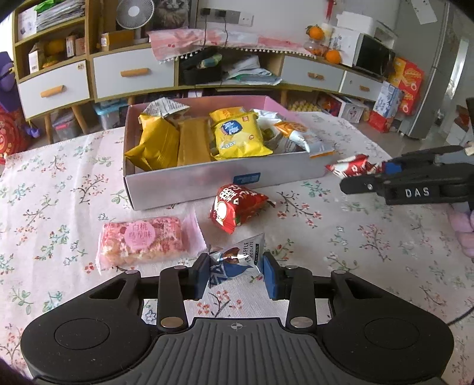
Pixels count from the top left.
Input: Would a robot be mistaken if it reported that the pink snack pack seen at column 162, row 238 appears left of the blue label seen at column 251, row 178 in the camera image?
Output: no
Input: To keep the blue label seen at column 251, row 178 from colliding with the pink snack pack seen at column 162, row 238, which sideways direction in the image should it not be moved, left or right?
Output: left
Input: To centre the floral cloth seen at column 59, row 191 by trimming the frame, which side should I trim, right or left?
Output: right
